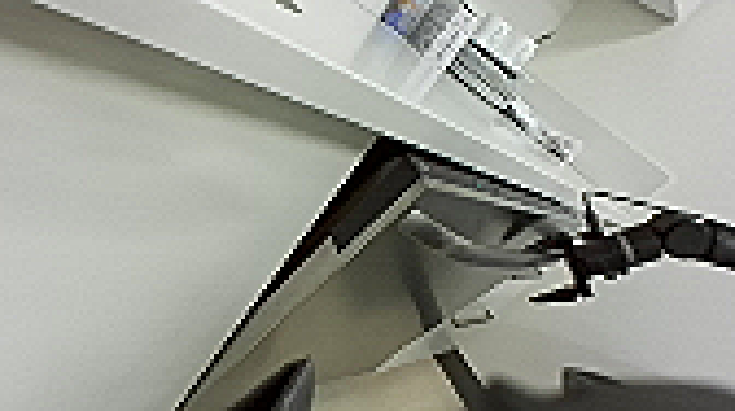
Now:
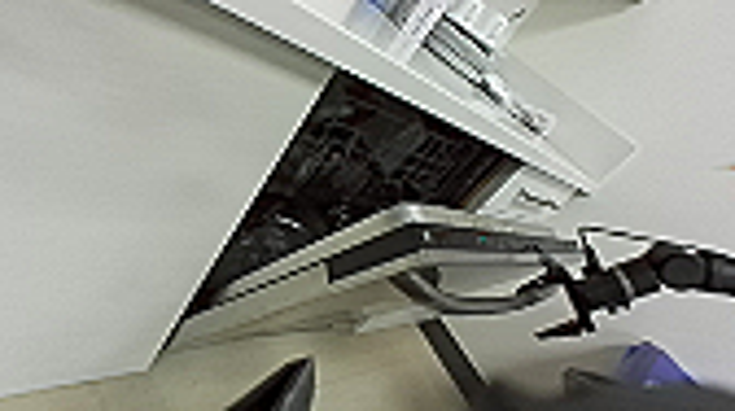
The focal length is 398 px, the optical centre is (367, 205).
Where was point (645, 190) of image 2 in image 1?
hidden
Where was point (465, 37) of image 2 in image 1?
[492, 63]
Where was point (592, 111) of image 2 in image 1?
[616, 135]
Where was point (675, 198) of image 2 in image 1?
hidden
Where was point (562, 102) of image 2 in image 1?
[585, 126]
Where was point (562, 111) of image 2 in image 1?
[585, 134]
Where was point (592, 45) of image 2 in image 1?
[617, 70]
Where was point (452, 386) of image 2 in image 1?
out of view
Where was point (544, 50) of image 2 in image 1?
[568, 74]
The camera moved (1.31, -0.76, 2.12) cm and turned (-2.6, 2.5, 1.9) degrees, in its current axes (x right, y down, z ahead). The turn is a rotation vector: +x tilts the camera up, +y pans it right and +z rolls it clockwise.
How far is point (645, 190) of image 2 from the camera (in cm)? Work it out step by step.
Same point in image 1: hidden, so can't triangulate
Depth ≈ 120.1 cm
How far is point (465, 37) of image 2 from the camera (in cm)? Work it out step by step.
Same point in image 1: (492, 63)
Lens distortion: small
With the camera's turn undone = (492, 63) rotated by (2.6, -2.5, -1.9) degrees = (470, 40)
Shift in x = 470 − 465 = 5 px, too small to triangulate
Depth ≈ 106.2 cm
